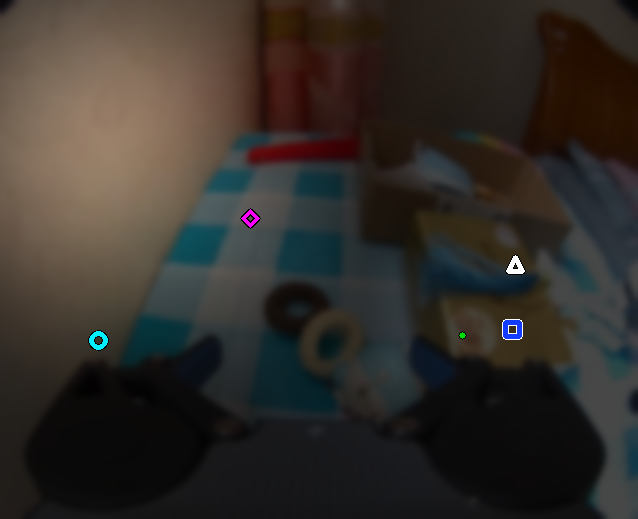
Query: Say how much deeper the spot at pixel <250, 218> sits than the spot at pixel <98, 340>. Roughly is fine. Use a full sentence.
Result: The spot at pixel <250, 218> sits deeper in the scene than the spot at pixel <98, 340>, by 13cm.
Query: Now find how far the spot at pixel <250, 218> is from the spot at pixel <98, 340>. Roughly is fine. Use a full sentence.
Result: Taking depth into account, the spot at pixel <98, 340> and the spot at pixel <250, 218> are 19cm apart.
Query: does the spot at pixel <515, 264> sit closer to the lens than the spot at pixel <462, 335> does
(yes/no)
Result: no
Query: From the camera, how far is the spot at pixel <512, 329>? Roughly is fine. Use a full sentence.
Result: By my estimate, the spot at pixel <512, 329> is 14cm from the camera.
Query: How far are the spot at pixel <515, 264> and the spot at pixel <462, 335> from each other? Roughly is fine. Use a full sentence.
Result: From the spot at pixel <515, 264> to the spot at pixel <462, 335> it is 8cm.
